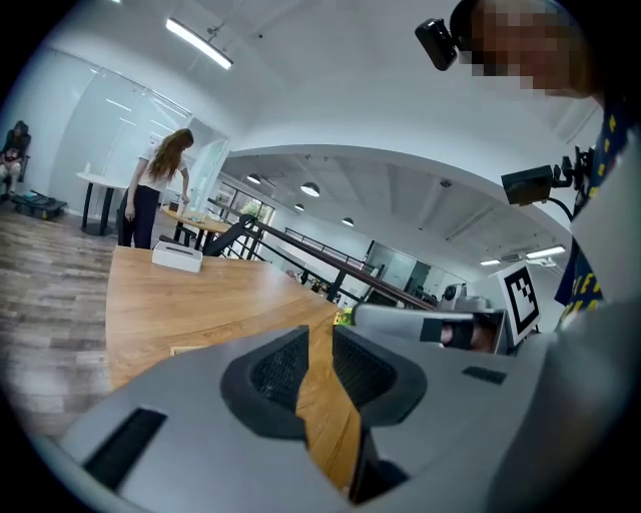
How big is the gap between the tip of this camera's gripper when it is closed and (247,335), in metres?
0.416

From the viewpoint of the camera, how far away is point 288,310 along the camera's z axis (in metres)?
0.648

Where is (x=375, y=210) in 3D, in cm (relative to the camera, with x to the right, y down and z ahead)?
(233.2, -181.5, 612.8)

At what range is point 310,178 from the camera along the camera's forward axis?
573.3 centimetres

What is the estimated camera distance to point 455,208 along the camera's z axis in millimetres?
3442

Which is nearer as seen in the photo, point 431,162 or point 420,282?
point 431,162

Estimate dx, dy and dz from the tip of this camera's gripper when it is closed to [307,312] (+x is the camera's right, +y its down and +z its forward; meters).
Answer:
(-0.070, 0.235, 0.598)

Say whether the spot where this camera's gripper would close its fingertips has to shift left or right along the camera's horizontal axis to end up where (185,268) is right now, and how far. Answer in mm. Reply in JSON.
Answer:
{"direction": "left", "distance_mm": 587}

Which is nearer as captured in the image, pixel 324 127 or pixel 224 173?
pixel 324 127

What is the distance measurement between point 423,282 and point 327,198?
555.6cm

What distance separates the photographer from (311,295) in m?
0.949

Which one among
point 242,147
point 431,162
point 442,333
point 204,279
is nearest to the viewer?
point 442,333

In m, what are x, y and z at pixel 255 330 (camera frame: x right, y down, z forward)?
(-0.209, 0.249, 0.435)

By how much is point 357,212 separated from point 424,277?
157.75 inches

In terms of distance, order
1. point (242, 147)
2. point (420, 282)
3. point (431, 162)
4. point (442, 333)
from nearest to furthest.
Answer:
point (442, 333), point (431, 162), point (242, 147), point (420, 282)

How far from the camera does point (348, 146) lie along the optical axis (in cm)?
141.1

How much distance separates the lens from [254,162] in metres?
5.008

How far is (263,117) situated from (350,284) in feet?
17.715

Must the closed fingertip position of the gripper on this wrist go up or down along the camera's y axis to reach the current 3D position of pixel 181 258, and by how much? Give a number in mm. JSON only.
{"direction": "up", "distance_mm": 33}

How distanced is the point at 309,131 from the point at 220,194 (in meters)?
5.167

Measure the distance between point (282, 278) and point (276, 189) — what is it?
593.9 centimetres

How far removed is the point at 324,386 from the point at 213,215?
92.45 inches

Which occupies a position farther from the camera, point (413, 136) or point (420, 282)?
point (420, 282)

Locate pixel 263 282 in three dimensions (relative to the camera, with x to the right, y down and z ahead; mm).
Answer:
(-318, 162, 809)

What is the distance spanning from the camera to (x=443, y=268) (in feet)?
17.292

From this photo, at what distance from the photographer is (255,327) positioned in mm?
448

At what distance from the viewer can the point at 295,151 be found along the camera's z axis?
1942mm
